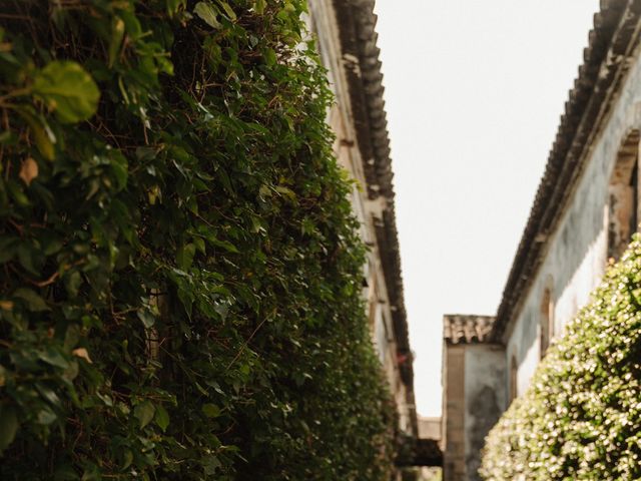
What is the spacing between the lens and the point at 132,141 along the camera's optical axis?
305cm

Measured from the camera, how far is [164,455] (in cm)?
321

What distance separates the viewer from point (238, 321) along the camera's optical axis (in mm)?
4297

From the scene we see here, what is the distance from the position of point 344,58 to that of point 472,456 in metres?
15.0

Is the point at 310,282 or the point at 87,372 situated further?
the point at 310,282

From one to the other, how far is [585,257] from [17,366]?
10627 millimetres

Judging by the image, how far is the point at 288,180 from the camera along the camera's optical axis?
5414 mm

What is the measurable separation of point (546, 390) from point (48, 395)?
7429 millimetres

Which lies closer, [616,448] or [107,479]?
[107,479]

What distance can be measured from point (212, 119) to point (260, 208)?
3.14ft

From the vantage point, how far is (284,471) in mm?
5809

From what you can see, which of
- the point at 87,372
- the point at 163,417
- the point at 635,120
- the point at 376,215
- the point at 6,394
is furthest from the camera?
the point at 376,215

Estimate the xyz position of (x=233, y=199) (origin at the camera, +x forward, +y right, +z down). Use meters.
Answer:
(4.16, -0.39, -0.18)

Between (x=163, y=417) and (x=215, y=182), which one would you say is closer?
(x=163, y=417)

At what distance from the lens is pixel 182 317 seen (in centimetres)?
375

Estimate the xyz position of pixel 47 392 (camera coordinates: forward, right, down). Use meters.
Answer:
(2.17, -0.65, 0.36)

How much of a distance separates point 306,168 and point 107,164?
3602 millimetres

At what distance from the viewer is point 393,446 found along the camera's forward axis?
57.9ft

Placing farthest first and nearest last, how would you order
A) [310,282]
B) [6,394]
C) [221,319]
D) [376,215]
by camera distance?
[376,215] > [310,282] > [221,319] > [6,394]

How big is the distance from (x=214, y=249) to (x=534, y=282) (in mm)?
14181

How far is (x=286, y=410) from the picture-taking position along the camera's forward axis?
214 inches

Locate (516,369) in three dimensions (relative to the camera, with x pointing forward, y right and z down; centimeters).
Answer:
(2088, 446, 293)

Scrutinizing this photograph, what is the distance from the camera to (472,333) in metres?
24.1
